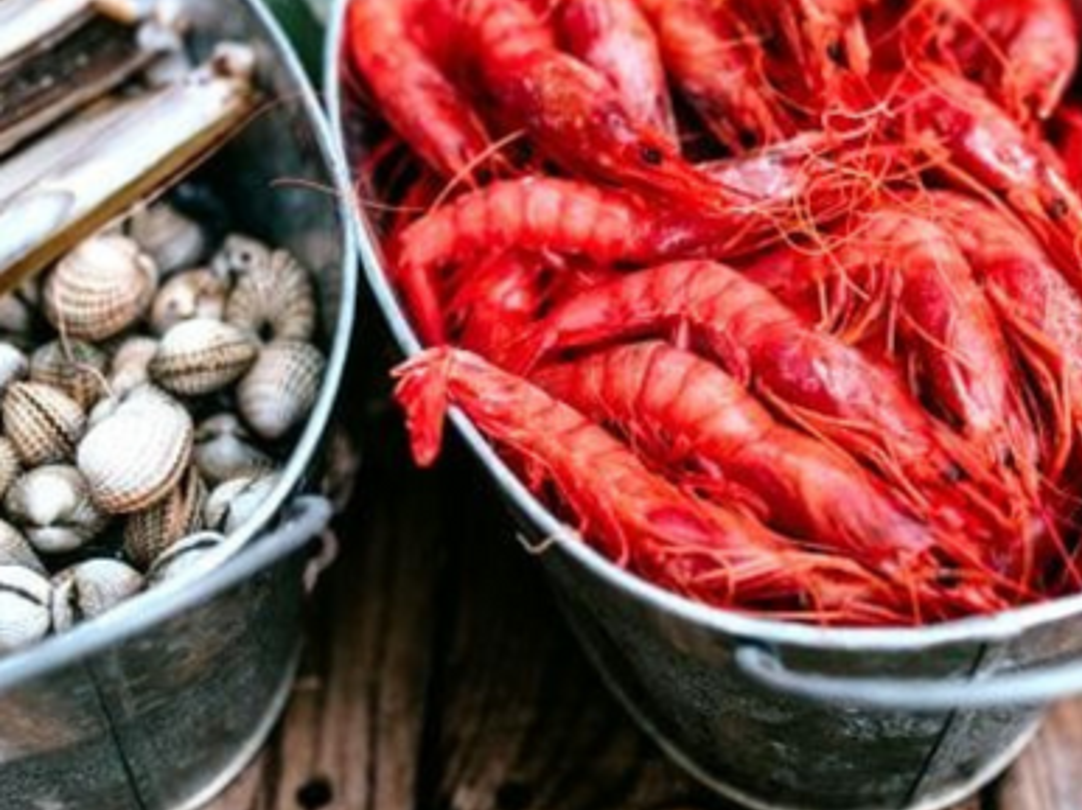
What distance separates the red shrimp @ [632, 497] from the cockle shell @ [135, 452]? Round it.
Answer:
12 cm.
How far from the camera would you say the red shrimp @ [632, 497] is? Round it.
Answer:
66 cm.
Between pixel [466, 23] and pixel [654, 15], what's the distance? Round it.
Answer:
5 cm.
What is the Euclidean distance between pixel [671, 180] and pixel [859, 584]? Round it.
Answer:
12 cm.
